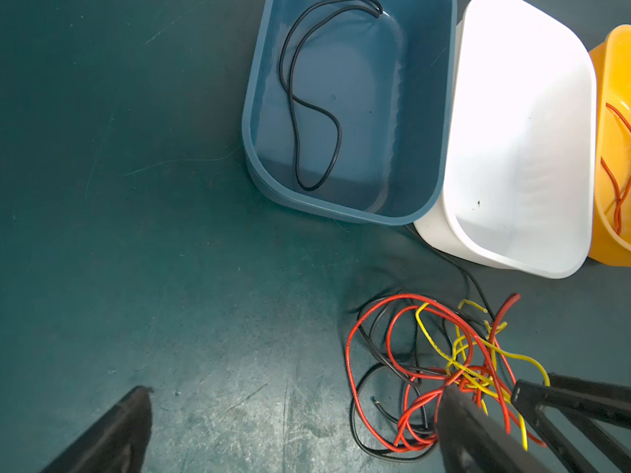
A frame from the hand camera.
Compared with the jaws, the white bin at (511, 213) is further to the right in the image.
to line up with the gripper, the blue bin at (376, 67) should go in the frame to the left.
In this shot, the vertical image direction of the blue bin at (376, 67) with respect to the white bin at (511, 213) is up.
